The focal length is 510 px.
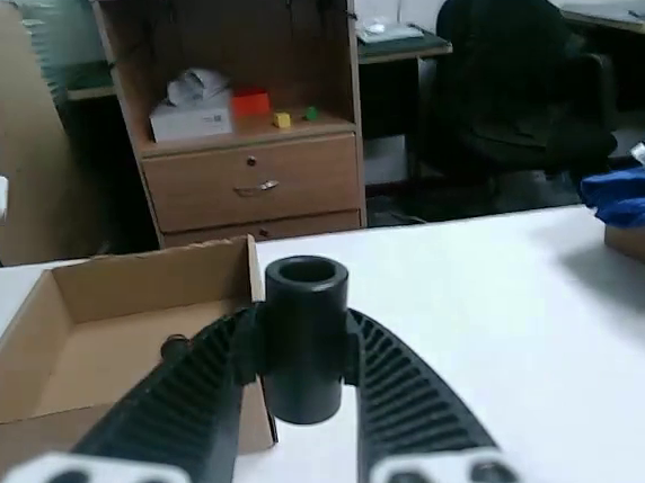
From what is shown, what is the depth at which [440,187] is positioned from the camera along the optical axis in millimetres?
1755

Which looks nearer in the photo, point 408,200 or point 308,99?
point 308,99

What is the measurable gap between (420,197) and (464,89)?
421 millimetres

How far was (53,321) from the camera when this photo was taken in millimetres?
341

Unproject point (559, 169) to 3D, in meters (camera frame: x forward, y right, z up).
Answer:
(1.347, 0.614, 0.187)

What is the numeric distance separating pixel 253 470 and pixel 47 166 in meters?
1.080

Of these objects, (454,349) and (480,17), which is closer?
(454,349)

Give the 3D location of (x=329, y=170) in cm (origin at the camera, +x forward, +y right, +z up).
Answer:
(107.0, 1.5, 14.9)

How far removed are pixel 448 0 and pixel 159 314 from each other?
1.435m

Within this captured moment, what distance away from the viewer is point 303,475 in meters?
0.248

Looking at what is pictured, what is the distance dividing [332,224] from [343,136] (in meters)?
0.203

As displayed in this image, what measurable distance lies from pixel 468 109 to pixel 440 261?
1203 millimetres

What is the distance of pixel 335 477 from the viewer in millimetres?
246

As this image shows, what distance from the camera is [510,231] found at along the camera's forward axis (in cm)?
42.4

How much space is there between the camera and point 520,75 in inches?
57.49

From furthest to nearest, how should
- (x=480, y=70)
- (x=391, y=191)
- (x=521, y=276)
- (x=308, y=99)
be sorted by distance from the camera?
(x=391, y=191), (x=480, y=70), (x=308, y=99), (x=521, y=276)

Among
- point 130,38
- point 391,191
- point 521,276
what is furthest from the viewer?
point 391,191

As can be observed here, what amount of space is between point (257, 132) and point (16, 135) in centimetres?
48.5

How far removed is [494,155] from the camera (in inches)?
53.02

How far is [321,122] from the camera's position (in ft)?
3.538

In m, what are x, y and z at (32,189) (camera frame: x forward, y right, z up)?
(1.051, -0.606, 0.108)

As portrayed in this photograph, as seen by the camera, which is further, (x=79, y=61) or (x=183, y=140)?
(x=79, y=61)

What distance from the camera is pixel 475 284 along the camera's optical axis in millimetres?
367
